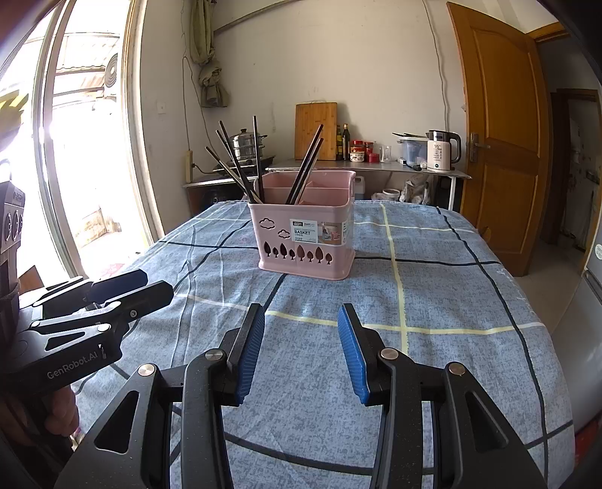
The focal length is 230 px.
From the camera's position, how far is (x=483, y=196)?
1097 mm

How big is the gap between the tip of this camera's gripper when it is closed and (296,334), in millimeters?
127

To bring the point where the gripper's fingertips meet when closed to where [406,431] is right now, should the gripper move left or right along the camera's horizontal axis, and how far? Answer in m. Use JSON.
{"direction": "right", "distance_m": 0.026}

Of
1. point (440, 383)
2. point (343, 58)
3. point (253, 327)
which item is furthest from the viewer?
point (343, 58)

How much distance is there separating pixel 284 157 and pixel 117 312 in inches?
69.83

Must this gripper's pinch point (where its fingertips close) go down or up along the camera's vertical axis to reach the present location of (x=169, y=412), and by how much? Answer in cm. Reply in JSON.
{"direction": "down", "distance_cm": 2.1}

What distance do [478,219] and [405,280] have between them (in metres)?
1.367

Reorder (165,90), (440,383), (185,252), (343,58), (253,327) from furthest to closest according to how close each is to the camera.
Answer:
(343,58) > (165,90) > (185,252) > (253,327) > (440,383)

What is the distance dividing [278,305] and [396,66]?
70.35 inches

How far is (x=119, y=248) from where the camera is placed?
2.209m

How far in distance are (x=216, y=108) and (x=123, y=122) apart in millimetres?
843

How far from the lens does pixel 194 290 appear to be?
0.326m

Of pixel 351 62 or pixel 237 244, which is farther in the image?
pixel 351 62

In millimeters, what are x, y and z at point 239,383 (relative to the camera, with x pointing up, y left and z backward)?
(-44, 20, -68)

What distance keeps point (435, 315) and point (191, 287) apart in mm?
348

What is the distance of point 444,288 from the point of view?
0.914 feet

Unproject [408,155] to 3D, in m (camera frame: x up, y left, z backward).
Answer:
(0.623, -0.698, -1.281)

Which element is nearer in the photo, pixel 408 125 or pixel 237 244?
pixel 237 244

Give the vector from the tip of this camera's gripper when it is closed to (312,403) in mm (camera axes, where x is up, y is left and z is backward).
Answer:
(-94, -10, -40)

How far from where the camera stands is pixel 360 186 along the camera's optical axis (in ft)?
4.994

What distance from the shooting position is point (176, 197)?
1411 millimetres

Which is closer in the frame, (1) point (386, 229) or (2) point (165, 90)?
(1) point (386, 229)

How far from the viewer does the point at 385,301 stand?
0.904ft

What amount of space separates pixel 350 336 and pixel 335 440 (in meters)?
0.121

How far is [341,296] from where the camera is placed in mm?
295

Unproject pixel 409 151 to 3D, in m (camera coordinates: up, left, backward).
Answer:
(0.642, -0.703, -1.255)

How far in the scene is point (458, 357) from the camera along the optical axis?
180 mm
